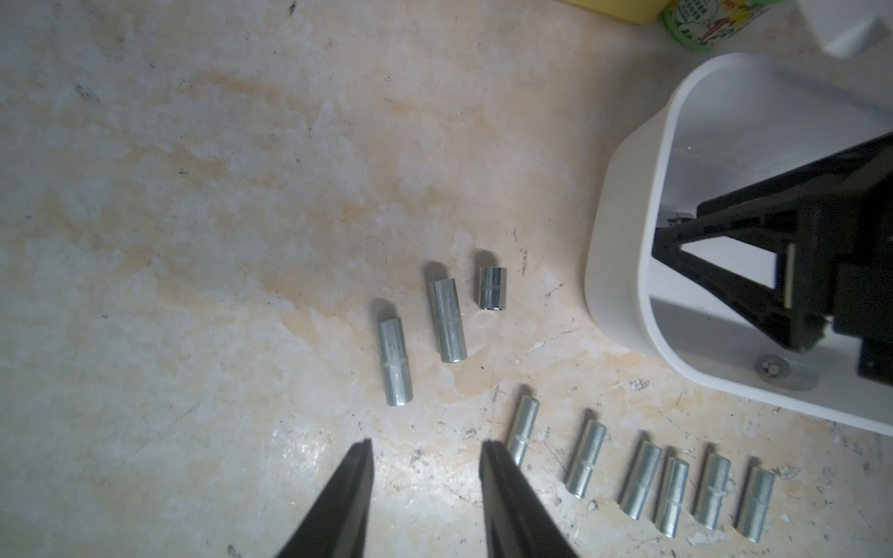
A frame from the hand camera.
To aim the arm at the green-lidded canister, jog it 18.4 centimetres right and 13.9 centimetres up.
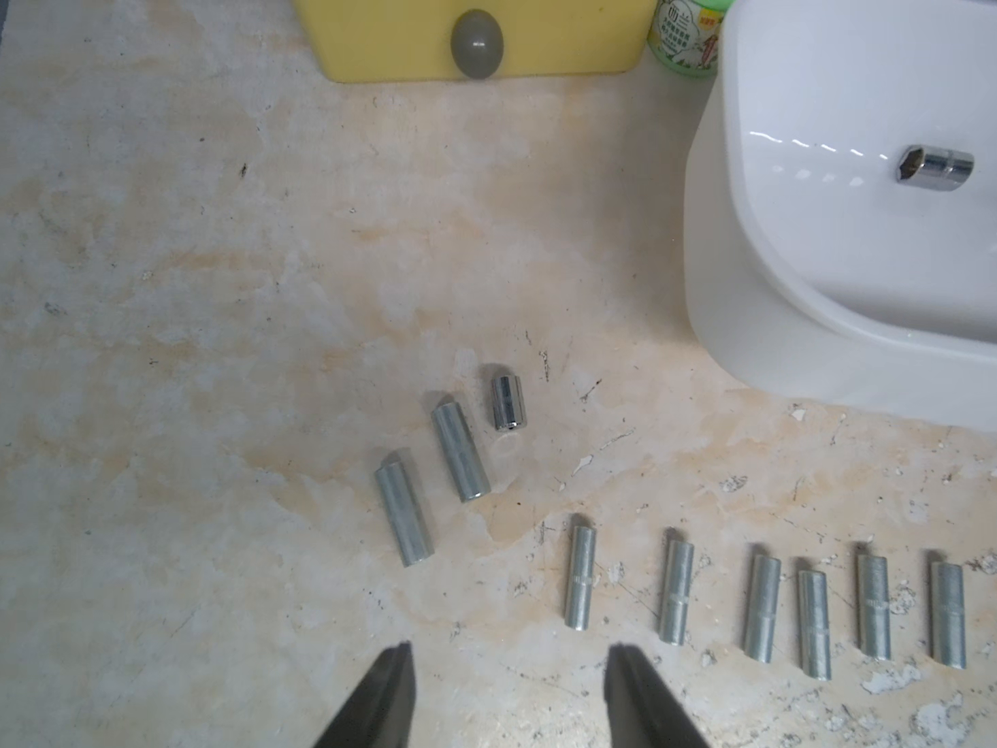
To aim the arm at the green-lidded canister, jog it 10.4 centimetres right and 14.2 centimetres up.
